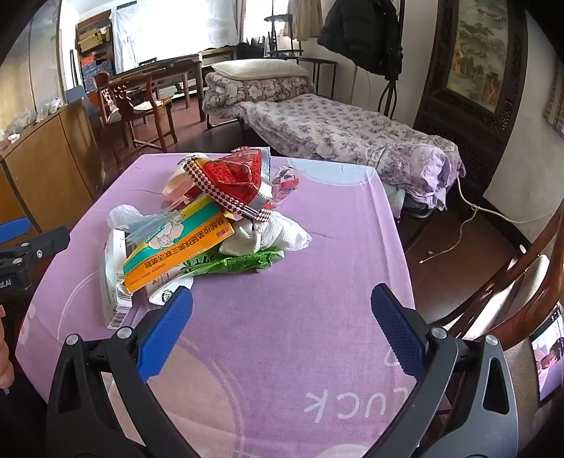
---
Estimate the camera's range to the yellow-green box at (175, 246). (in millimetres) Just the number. 158
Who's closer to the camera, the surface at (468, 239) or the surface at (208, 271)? surface at (208, 271)
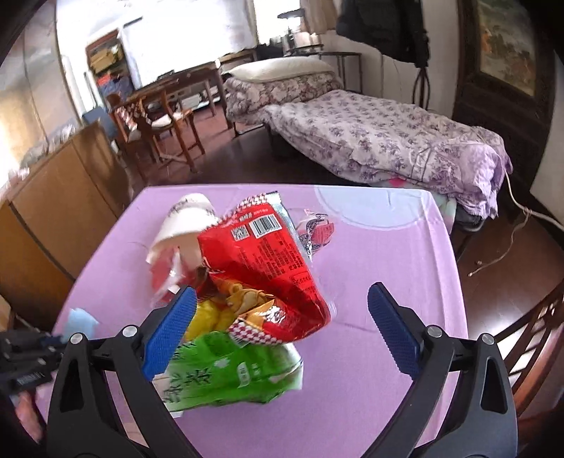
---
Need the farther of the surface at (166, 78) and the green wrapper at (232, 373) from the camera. surface at (166, 78)
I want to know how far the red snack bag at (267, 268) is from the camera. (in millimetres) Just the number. 129
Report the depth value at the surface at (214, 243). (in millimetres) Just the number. 142
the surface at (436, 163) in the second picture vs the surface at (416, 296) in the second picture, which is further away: surface at (436, 163) in the second picture
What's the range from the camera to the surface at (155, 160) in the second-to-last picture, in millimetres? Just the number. 371
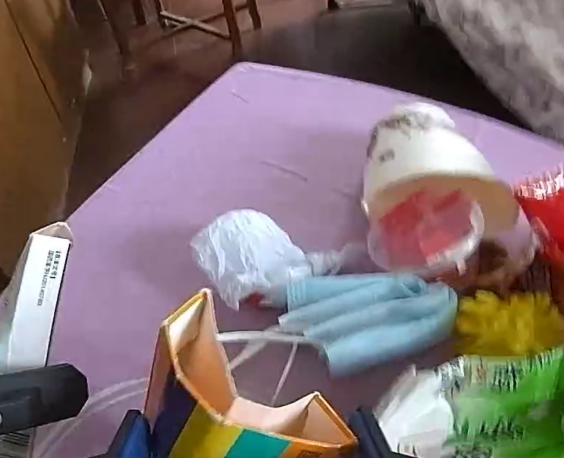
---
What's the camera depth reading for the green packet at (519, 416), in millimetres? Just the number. 149
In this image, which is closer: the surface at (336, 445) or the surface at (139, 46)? surface at (336, 445)
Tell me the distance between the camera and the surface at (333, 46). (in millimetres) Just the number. 1505
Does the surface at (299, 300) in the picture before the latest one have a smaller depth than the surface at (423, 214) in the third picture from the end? yes
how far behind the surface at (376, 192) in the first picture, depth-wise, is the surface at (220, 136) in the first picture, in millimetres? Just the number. 1321
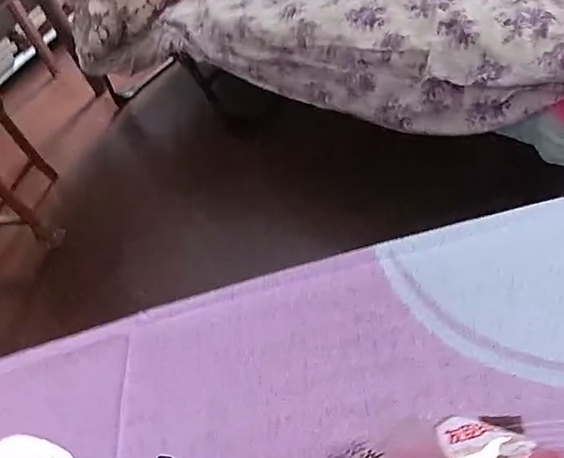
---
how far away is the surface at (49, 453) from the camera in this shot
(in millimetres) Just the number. 150
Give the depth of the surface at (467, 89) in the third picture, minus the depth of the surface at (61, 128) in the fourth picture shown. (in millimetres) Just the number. -645
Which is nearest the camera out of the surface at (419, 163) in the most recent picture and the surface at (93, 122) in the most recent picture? surface at (419, 163) in the most recent picture
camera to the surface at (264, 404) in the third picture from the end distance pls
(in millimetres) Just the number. 113
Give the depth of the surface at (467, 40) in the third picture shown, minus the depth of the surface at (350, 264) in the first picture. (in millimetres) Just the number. 709
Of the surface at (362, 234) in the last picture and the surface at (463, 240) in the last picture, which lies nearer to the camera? surface at (463, 240) in the last picture
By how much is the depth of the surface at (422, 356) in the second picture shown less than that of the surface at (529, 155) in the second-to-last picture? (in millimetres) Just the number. 235
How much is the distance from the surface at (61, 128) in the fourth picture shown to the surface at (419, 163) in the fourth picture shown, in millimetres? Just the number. 1527
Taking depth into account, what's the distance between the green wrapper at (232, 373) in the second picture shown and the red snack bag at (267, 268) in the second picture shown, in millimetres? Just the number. 70
